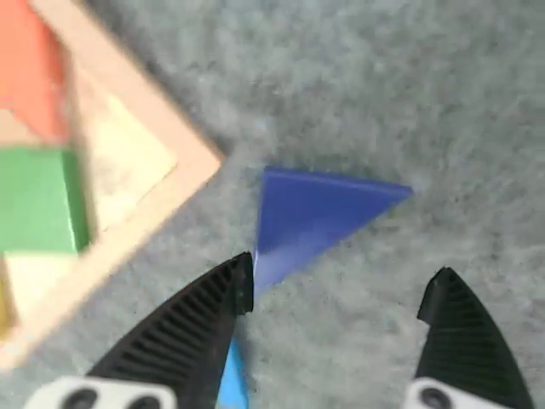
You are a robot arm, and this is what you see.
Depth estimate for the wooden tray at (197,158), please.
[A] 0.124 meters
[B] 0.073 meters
[A]
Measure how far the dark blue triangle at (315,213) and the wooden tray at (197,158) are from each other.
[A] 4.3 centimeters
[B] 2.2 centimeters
[A]
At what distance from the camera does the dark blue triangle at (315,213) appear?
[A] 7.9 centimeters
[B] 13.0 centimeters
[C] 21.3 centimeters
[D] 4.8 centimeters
[B]
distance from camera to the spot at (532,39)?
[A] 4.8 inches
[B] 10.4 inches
[A]
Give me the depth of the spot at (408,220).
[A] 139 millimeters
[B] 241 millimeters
[A]
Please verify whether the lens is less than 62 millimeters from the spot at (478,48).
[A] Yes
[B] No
[B]
